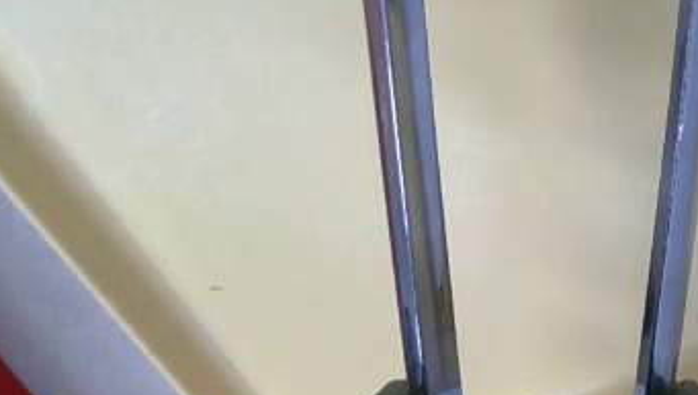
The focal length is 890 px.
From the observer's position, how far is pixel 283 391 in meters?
0.24

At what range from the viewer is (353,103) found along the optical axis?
0.638 feet

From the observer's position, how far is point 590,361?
210 mm

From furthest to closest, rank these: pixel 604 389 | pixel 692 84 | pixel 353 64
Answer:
1. pixel 604 389
2. pixel 353 64
3. pixel 692 84

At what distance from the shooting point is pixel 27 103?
0.697 ft

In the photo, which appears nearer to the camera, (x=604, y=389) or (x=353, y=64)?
(x=353, y=64)

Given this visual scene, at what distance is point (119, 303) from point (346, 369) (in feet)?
0.18

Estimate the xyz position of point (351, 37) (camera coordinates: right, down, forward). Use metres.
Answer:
(0.001, -0.032, 0.188)

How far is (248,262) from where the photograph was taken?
0.22 meters

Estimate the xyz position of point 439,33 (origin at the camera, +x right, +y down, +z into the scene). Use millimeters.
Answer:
(19, -32, 183)

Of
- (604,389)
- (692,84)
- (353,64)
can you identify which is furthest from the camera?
(604,389)

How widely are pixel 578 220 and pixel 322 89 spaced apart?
0.06 metres

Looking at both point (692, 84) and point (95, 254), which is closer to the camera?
point (692, 84)

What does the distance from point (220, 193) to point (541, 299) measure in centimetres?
7.7

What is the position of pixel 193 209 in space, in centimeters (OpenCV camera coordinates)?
(-3.4, 0.3, 21.6)

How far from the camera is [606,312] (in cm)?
20.3

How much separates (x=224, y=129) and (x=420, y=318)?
3.69 inches

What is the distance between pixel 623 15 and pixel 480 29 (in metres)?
0.03

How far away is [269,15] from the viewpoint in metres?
0.19

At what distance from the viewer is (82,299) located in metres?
0.24

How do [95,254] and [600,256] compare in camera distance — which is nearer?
[600,256]

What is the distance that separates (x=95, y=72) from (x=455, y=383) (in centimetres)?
11.5

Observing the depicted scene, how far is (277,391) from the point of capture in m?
0.24
